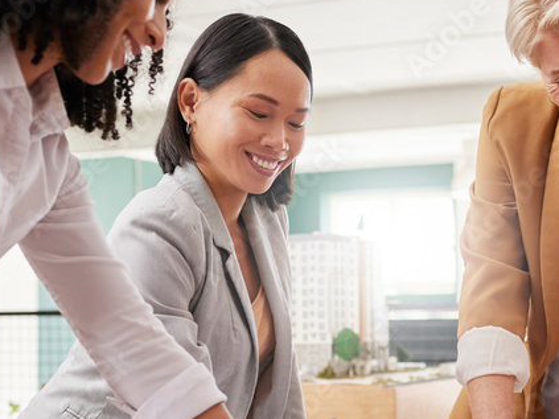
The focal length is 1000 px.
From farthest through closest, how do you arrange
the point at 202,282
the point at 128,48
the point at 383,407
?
the point at 383,407
the point at 202,282
the point at 128,48

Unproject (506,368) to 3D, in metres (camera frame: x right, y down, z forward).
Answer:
(0.34, 0.24, 1.47)

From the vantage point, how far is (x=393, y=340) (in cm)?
474

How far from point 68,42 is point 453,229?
10573mm

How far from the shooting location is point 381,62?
731cm

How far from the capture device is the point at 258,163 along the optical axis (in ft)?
5.41

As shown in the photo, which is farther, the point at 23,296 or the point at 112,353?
the point at 23,296

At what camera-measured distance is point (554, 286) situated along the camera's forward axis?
154 cm

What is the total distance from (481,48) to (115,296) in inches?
239

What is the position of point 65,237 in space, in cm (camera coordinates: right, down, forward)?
(-23, 3, 114)

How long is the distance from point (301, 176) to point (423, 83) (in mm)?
4333

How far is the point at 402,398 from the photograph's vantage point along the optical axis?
3.56m

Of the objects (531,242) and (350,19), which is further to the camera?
(350,19)

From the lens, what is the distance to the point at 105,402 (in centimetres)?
142

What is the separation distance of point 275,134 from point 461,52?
5569 millimetres

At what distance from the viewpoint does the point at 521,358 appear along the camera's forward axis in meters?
1.48

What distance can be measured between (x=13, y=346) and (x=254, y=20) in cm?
825

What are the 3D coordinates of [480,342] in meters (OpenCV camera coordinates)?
(0.31, 0.20, 1.50)

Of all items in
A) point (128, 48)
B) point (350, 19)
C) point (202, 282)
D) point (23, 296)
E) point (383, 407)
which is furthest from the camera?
point (23, 296)

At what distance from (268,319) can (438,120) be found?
683cm

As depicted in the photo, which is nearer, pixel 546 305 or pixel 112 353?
pixel 112 353

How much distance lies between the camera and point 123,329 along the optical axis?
3.84 ft

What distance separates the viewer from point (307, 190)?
41.4 ft
